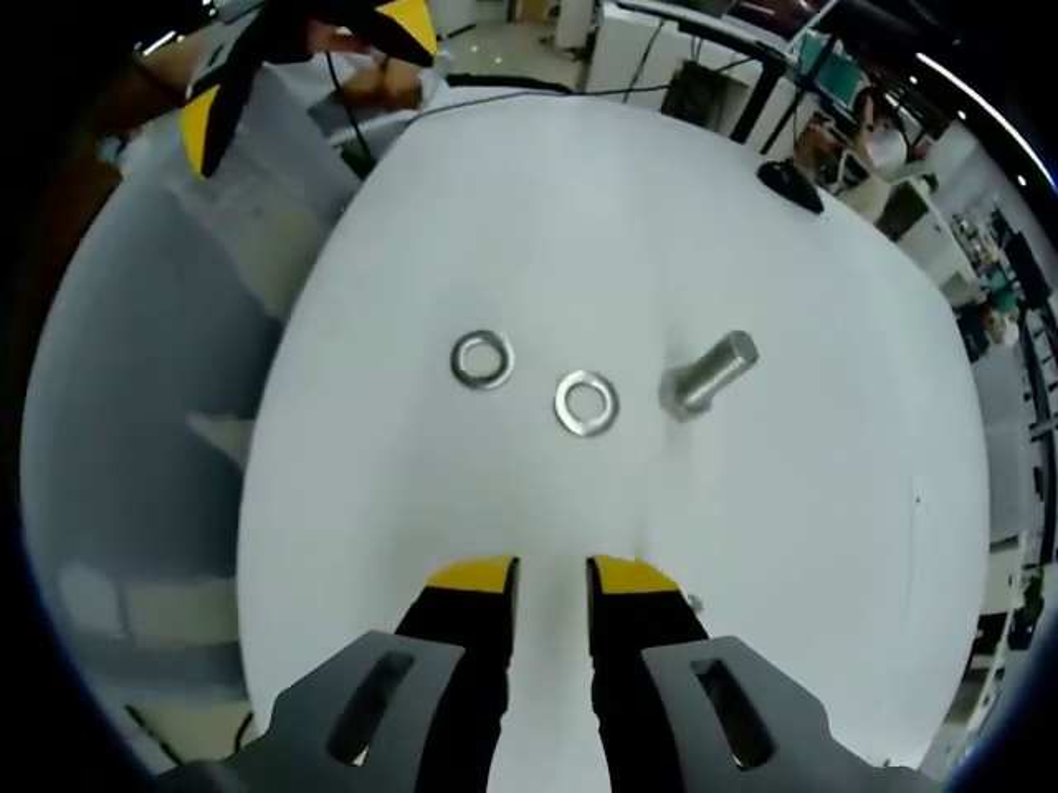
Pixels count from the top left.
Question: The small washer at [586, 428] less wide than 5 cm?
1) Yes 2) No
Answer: 1) Yes

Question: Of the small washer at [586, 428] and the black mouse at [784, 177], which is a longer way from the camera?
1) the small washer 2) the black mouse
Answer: 2) the black mouse

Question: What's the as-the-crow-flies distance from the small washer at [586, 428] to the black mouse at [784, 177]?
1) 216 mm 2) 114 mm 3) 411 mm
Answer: 3) 411 mm

